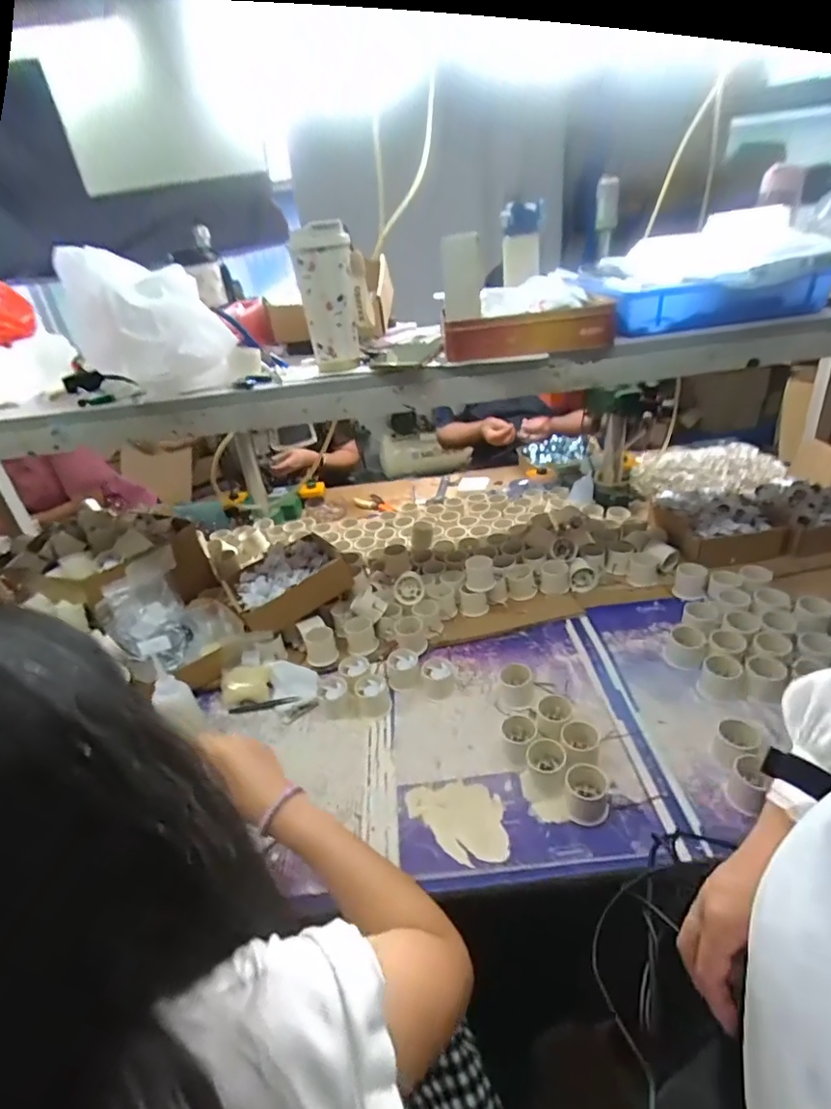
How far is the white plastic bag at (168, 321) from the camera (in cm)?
71.7
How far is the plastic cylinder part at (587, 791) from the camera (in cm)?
68.6
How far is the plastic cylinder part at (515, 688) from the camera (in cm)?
85.0
